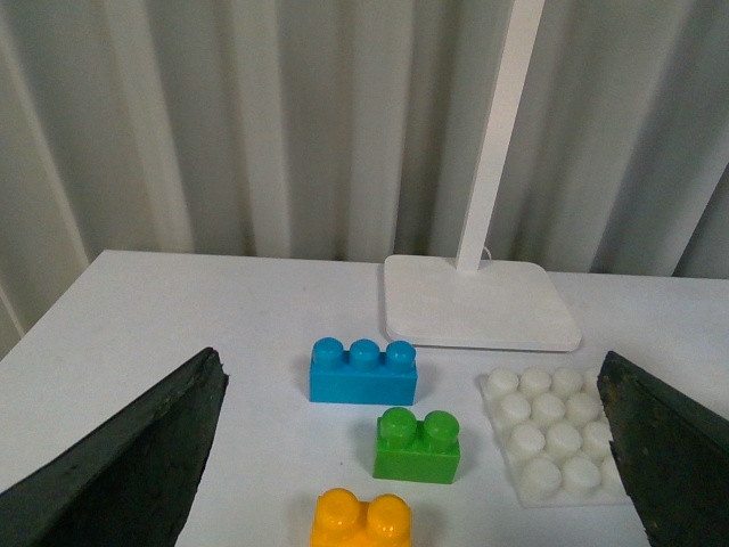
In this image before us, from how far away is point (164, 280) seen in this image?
57.9 centimetres

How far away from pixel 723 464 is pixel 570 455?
338 mm

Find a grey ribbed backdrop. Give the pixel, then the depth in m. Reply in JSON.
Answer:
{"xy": [284, 114], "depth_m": 0.584}

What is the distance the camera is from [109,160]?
0.635m

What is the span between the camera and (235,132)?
0.616 meters

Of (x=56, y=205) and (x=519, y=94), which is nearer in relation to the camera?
(x=519, y=94)

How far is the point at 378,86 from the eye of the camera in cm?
56.5

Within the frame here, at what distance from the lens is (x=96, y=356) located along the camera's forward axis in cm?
46.6

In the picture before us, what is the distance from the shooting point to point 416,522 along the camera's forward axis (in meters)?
0.335

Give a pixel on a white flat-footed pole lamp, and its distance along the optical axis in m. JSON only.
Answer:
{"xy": [477, 303], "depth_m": 0.551}

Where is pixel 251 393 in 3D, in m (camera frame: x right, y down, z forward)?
(-0.107, 0.108, 0.432)

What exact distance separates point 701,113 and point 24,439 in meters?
0.826

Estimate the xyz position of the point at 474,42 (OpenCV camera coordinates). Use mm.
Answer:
(135, -290, 551)

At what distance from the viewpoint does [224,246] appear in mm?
715

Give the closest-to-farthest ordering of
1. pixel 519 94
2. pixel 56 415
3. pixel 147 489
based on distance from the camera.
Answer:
1. pixel 147 489
2. pixel 56 415
3. pixel 519 94

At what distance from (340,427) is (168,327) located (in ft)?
0.782

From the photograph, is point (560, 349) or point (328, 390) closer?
point (328, 390)

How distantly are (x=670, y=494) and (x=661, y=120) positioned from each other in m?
0.676

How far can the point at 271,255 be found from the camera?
0.696 meters
